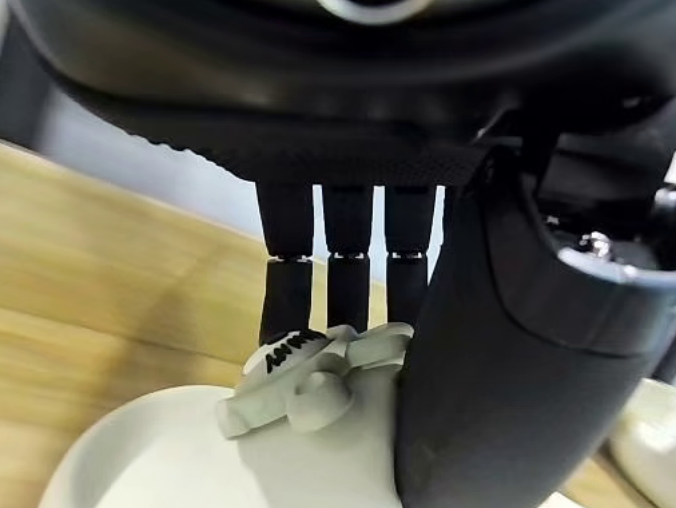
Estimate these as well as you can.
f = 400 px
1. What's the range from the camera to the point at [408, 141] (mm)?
60 millimetres
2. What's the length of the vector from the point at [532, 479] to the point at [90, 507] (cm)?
11.2 centimetres
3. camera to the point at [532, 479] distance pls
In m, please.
0.065 metres
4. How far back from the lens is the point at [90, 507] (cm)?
11.3 centimetres
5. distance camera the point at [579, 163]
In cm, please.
5.0 centimetres
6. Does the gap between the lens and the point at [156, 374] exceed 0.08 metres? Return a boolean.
true
